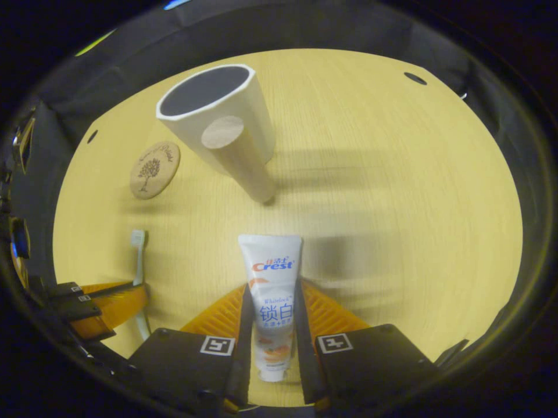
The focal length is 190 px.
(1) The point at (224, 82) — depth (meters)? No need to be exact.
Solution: About 0.12 m from the camera.
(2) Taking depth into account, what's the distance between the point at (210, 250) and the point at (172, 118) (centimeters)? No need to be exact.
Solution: approx 13 cm
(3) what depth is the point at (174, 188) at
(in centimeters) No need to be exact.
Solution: 18 cm from the camera.
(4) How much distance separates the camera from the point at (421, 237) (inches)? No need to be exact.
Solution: Close to 5 in.
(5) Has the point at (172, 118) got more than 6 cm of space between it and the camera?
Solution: yes
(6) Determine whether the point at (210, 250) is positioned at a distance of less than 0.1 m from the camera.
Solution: no
